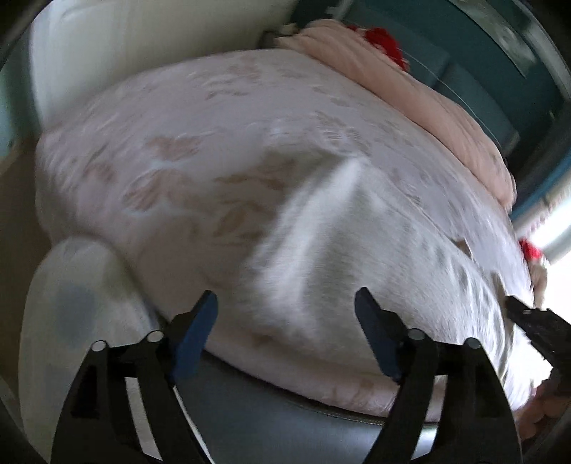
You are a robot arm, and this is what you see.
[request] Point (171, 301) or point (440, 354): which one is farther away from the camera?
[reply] point (171, 301)
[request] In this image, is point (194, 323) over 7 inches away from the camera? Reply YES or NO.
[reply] NO
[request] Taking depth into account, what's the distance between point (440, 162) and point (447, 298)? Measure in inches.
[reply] 23 inches
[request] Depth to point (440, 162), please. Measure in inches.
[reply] 23 inches
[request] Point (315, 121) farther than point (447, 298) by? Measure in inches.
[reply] 5 inches
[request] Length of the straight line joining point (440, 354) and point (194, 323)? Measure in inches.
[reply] 4 inches
